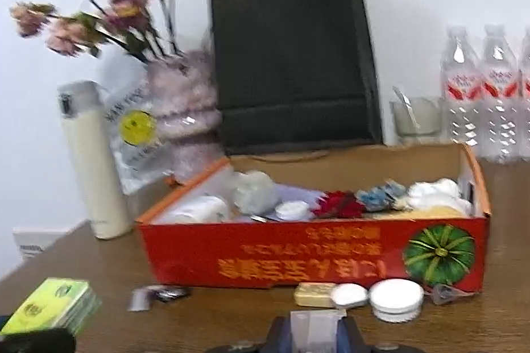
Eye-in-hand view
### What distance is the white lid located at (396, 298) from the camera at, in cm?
32.2

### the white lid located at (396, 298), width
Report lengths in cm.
4.2

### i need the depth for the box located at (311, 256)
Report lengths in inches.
14.1

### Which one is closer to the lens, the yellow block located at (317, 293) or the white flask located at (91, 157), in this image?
yellow block

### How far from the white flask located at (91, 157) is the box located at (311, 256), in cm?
37.0

